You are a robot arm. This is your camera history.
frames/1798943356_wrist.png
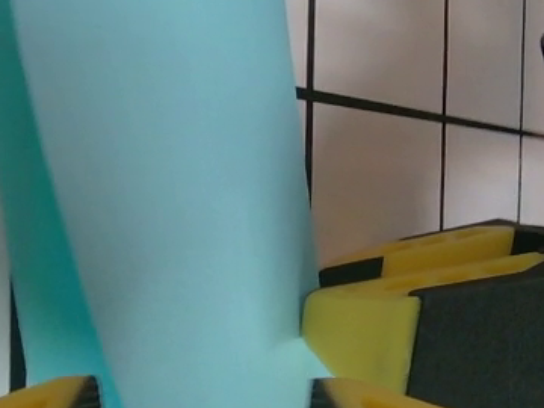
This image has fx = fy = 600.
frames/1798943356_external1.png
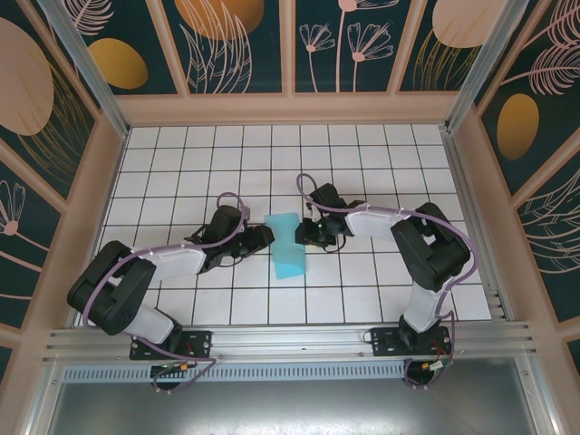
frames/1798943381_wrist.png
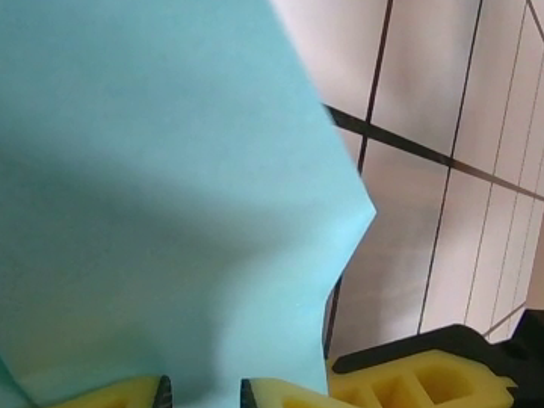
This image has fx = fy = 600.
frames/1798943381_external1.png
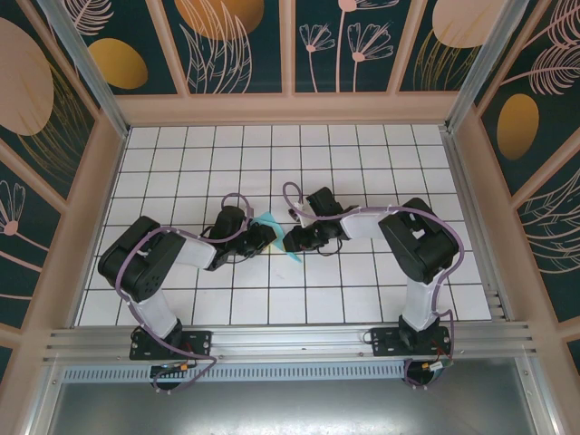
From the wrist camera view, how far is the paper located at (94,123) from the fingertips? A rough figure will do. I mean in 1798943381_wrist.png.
5 centimetres.

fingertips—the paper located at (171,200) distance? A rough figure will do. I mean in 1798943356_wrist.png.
6 centimetres.

